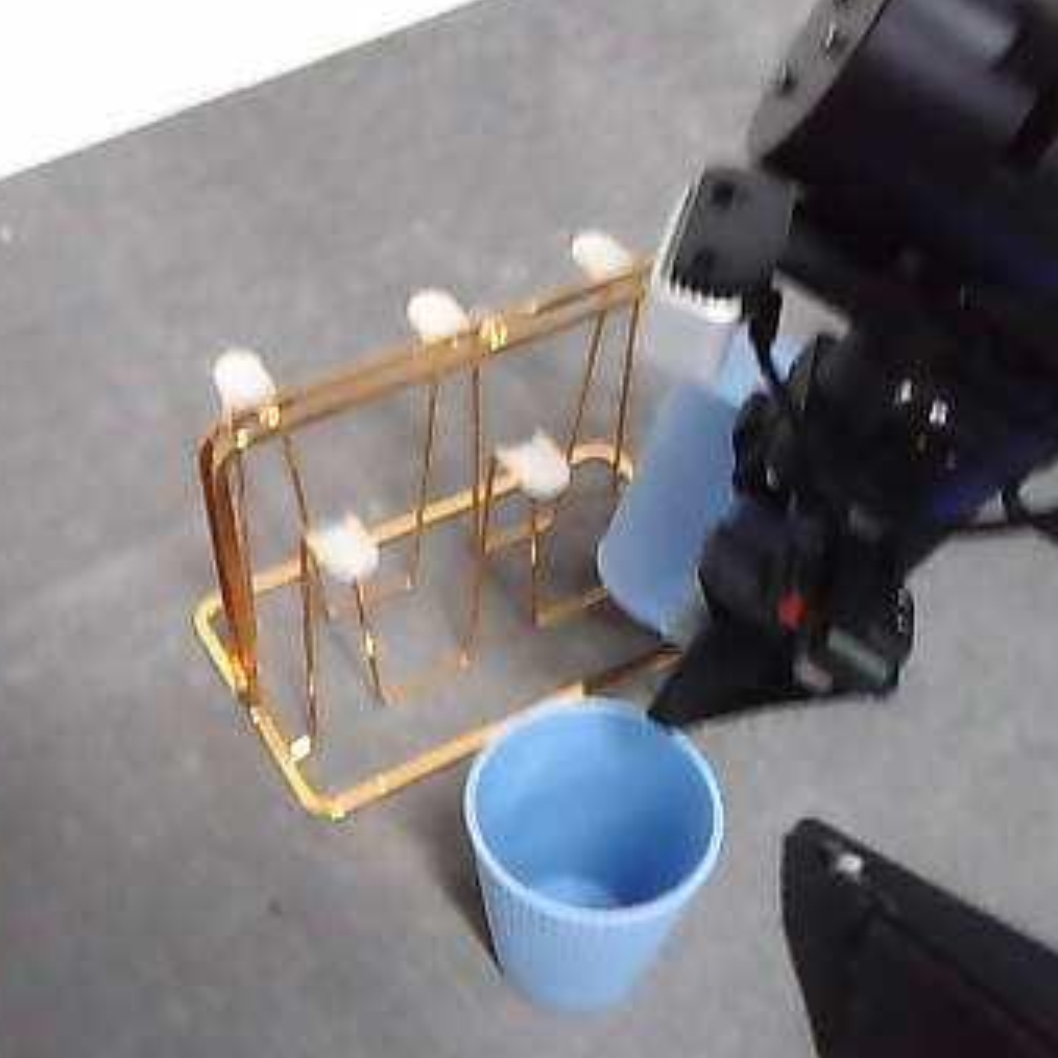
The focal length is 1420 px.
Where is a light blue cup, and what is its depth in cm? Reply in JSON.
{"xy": [596, 821], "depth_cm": 52.3}
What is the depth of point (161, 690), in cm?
62.9
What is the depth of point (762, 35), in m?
0.953
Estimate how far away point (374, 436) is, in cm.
72.4
